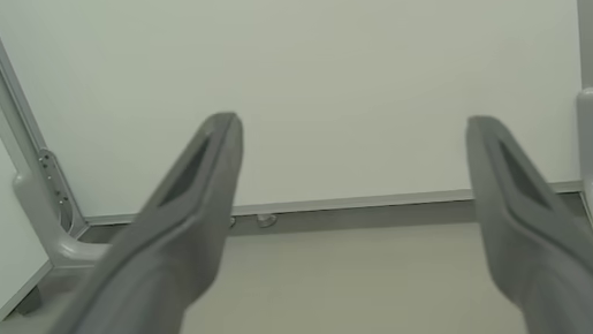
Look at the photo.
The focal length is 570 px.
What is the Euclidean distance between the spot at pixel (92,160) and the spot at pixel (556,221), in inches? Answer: That's roughly 44 inches.
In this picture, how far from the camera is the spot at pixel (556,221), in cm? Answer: Depth: 8 centimetres.
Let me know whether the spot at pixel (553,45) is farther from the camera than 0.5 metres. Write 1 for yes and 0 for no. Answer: 1
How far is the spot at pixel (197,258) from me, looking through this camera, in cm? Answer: Depth: 9 centimetres.
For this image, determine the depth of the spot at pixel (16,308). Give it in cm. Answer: Estimated at 110 centimetres.
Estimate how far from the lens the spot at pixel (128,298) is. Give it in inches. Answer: The depth is 3 inches.
